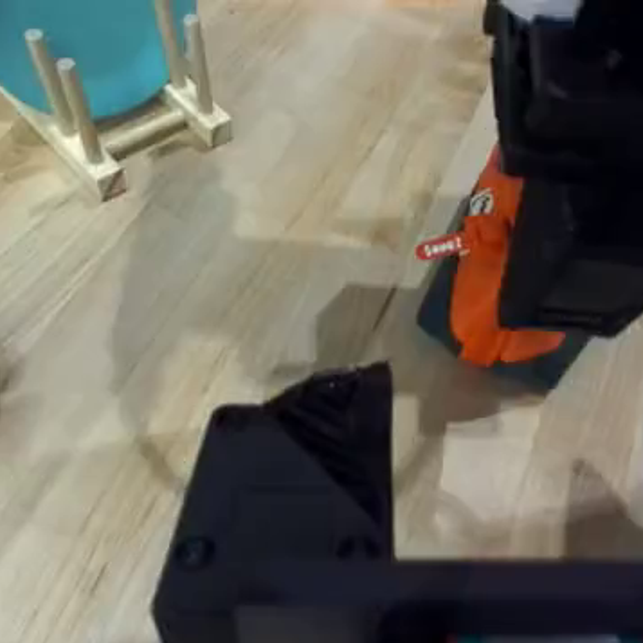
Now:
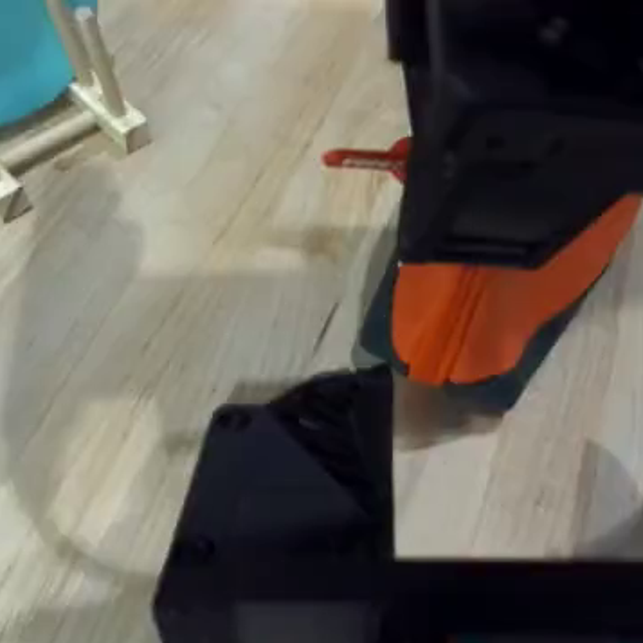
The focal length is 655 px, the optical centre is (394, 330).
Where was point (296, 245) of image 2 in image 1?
[359, 235]
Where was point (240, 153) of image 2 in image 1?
[310, 153]
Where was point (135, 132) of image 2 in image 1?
[220, 129]
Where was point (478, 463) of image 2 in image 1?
[522, 437]
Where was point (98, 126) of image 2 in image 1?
[186, 123]
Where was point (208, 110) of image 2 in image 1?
[282, 115]
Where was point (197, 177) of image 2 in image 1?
[272, 171]
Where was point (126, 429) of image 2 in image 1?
[207, 383]
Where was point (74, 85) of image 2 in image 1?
[169, 86]
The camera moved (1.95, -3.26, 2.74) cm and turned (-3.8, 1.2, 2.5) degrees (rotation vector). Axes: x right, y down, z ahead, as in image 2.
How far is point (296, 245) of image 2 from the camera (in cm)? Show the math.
Same point in image 1: (359, 235)
Lens distortion: small
Corrected for the turn = (359, 235) rotated by (3.8, -1.2, -2.5) degrees = (340, 192)
Parallax in y = 192 - 245 = -53 px
Pixels from centre = 192 - 330 = -138 px
Depth = (focal length * move down - pixels from centre * move ahead) / parallax = (655 * (-3.26) - (-138) * 2.74) / (-53) = (-2135.3 - (-378.12)) / (-53) = -1757.18 / (-53) = 33.2 cm
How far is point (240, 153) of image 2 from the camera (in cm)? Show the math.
Same point in image 1: (310, 153)
Lens distortion: small
Corrected for the turn = (310, 153) rotated by (3.8, -1.2, -2.5) degrees = (285, 109)
Parallax in x = 285 - 240 = 45 px
Pixels from centre = 285 - 394 = -109 px
Depth = (focal length * move right - pixels from centre * move ahead) / parallax = (655 * 1.95 - (-109) * 2.74) / 45 = (1277.25 - (-298.66)) / 45 = 1575.91 / 45 = 35.0 cm
